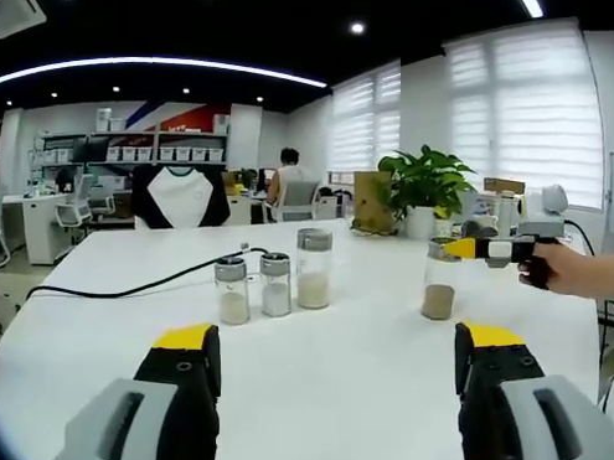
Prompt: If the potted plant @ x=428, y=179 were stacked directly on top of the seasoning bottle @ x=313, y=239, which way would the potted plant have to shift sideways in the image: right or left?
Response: left

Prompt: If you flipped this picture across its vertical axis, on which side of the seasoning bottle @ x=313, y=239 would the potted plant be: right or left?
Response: left

